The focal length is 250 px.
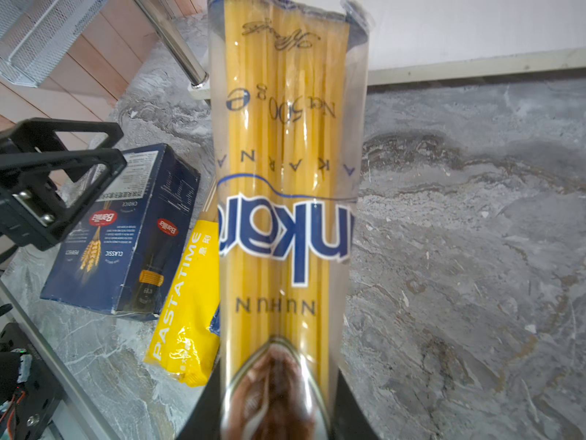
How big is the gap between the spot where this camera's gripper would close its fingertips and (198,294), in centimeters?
18.3

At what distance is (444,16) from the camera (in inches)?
9.65

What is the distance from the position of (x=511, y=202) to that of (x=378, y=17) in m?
0.219

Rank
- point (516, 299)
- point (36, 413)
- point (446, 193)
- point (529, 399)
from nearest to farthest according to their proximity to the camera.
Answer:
1. point (529, 399)
2. point (516, 299)
3. point (446, 193)
4. point (36, 413)

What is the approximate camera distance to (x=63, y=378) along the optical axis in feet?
0.984

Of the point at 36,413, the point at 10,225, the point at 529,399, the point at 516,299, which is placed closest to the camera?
the point at 10,225

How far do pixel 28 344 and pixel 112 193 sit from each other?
27.2 centimetres

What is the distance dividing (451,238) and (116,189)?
37.5cm

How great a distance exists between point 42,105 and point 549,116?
84.0 cm

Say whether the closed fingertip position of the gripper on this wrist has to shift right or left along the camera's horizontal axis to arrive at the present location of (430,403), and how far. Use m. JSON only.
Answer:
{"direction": "right", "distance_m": 0.111}

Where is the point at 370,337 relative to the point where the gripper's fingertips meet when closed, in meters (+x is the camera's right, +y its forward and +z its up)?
(0.076, 0.127, -0.046)

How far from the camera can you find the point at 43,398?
0.934 ft

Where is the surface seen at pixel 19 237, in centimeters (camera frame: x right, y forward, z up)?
(-21.0, 16.7, -1.2)

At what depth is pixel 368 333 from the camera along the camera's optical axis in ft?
0.732

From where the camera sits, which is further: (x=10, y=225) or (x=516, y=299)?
(x=516, y=299)

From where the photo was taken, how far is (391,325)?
0.724 ft

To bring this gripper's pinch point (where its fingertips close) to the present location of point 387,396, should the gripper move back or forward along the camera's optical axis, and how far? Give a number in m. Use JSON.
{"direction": "forward", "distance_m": 0.109}

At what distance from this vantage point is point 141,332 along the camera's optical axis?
0.955 ft

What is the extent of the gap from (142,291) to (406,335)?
0.266 m

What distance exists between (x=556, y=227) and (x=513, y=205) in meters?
0.029

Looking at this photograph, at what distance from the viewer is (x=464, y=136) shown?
0.264 m

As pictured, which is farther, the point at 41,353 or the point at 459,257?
the point at 41,353

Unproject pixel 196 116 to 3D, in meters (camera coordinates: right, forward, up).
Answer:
(-0.177, 0.426, 0.176)

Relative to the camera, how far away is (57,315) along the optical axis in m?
0.347

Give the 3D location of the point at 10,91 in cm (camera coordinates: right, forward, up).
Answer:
(-58.1, 44.2, 24.8)

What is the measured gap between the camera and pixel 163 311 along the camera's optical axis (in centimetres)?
26.3

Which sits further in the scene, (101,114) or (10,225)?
(101,114)
